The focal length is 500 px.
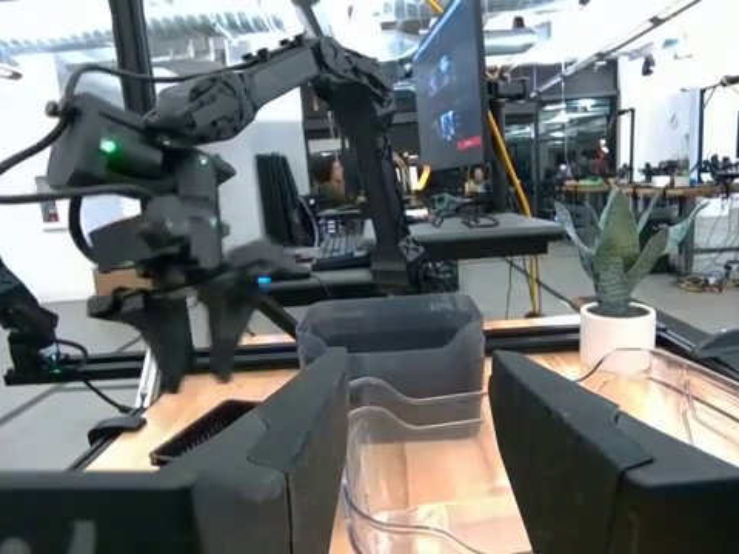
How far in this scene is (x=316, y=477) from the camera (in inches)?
2.85

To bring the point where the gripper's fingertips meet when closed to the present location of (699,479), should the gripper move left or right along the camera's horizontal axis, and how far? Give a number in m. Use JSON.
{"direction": "right", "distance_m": 0.021}

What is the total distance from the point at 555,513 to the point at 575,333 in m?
0.72

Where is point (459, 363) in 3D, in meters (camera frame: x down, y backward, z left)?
(0.086, -0.490, -0.089)

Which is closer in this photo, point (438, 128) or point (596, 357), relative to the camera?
point (596, 357)

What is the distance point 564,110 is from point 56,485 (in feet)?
17.05

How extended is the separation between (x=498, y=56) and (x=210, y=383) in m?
4.90

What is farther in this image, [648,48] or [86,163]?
[648,48]

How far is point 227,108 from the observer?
455 mm

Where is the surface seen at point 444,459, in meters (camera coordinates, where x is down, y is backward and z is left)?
(0.169, -0.459, -0.069)

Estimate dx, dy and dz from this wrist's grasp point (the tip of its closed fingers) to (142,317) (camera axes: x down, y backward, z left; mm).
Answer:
(15, -310, 202)

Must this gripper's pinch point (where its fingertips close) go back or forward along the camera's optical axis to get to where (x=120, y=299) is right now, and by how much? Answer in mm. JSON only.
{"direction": "forward", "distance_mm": 312}

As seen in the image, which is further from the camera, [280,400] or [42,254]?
[42,254]

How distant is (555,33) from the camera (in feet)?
15.19

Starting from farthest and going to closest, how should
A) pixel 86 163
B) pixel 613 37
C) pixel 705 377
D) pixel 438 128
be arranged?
pixel 613 37 > pixel 438 128 > pixel 705 377 > pixel 86 163

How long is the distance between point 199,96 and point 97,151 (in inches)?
4.09

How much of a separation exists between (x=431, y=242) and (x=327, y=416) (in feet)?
3.33

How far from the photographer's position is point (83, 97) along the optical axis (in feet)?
1.20

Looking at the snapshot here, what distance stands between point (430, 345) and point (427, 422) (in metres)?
0.10

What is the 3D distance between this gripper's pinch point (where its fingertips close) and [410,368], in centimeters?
38.5

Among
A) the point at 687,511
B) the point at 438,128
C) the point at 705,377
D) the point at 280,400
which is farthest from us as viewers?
the point at 438,128

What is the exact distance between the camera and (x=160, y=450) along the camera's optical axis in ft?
1.67

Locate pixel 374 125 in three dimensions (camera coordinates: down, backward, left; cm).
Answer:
(-19.7, -65.0, -0.7)

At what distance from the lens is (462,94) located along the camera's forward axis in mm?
1098

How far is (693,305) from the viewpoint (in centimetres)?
304.9

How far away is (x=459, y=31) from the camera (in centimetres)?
109.4

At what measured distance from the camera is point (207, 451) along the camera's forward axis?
0.06 metres
